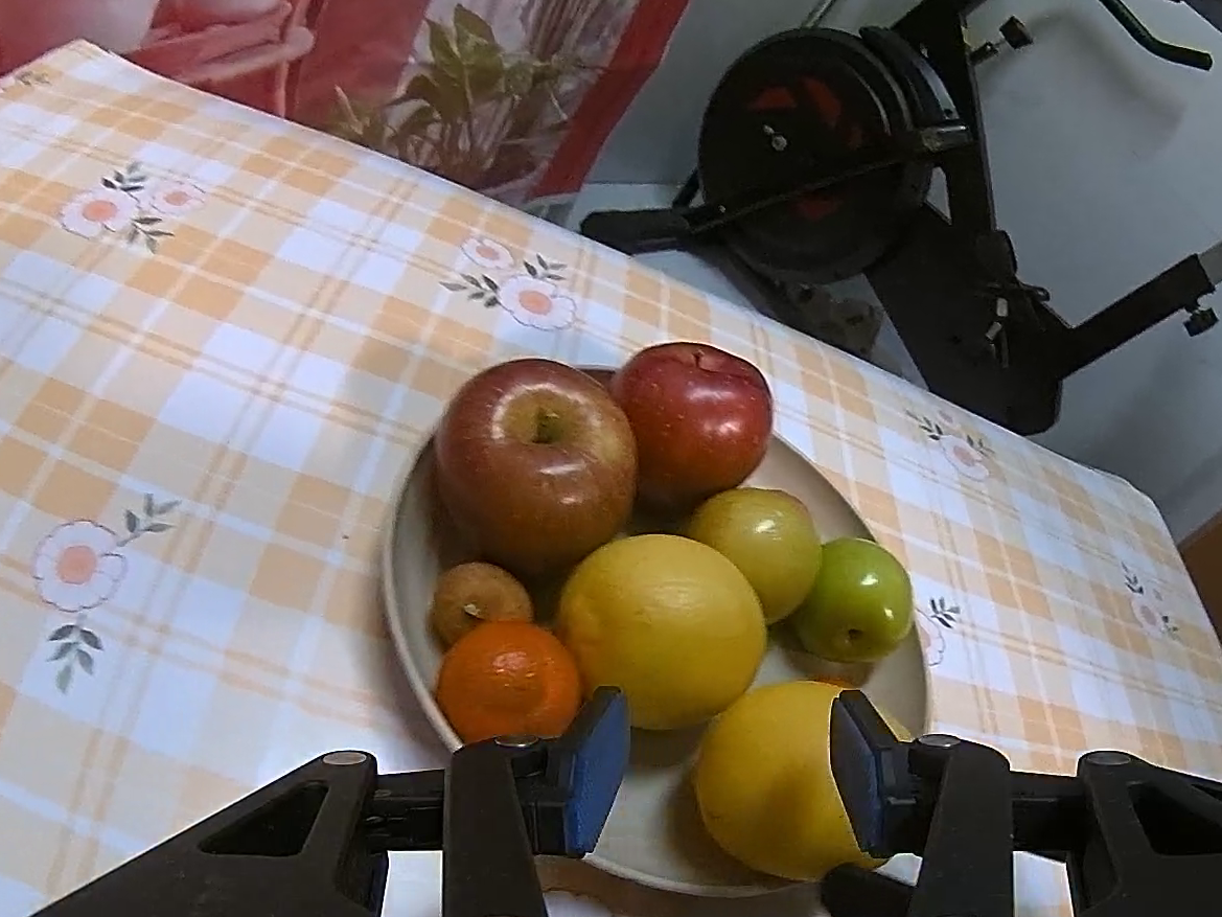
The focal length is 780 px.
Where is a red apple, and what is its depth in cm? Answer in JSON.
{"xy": [536, 462], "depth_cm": 21.1}
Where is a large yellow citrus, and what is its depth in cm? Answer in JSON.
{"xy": [659, 618], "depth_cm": 20.1}
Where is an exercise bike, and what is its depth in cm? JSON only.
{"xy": [827, 137], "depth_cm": 121.0}
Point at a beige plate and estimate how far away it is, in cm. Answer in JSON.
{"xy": [652, 840], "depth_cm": 21.3}
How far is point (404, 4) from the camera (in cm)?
52.8
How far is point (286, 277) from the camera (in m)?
0.275
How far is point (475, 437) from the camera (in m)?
0.209
